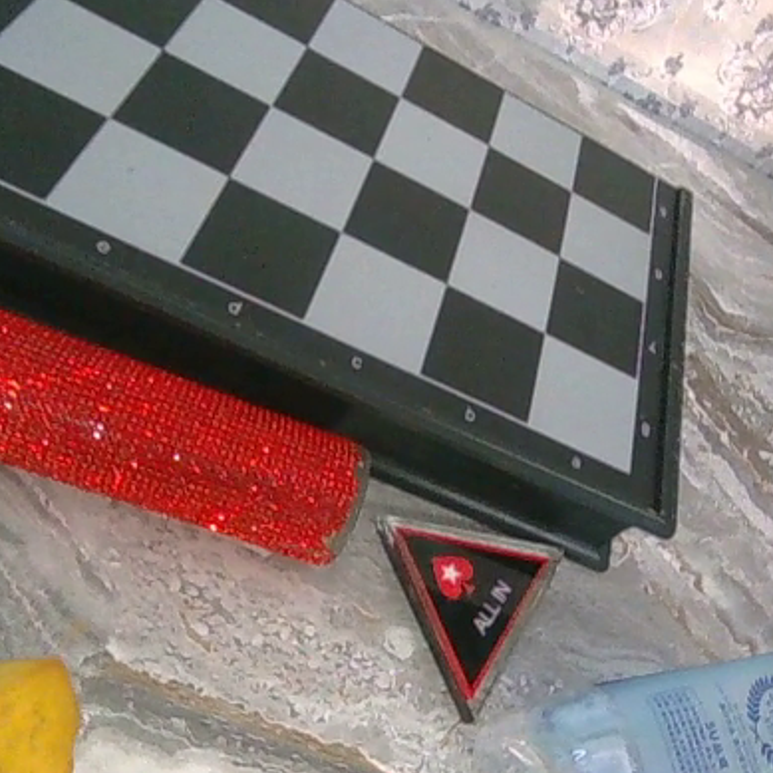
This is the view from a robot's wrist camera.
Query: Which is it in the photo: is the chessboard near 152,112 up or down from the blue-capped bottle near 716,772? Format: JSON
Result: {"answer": "up"}
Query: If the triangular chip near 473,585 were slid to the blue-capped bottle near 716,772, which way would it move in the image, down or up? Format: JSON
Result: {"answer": "down"}
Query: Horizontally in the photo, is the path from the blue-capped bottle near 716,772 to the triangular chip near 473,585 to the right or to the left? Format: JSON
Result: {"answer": "left"}
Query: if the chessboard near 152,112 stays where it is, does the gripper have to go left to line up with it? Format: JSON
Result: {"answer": true}
